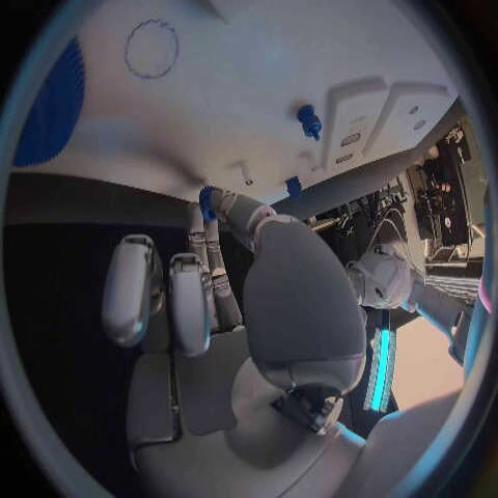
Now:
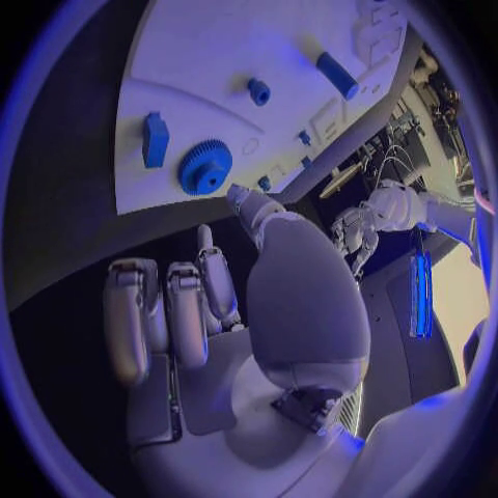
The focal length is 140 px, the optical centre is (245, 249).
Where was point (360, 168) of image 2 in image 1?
[336, 224]
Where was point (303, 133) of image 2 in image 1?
[309, 111]
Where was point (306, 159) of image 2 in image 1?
[295, 180]
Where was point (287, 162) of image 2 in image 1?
[264, 168]
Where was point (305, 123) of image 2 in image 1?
[319, 92]
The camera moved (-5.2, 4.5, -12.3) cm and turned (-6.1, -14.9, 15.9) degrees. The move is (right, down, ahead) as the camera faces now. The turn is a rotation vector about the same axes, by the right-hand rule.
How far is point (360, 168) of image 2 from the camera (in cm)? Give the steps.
Same point in image 1: (336, 224)
Lens distortion: too large to triangulate
Depth by eye ~ 114.9 cm
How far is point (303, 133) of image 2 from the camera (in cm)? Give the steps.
Same point in image 1: (309, 111)
Lens distortion: too large to triangulate
Depth by eye ~ 18.0 cm
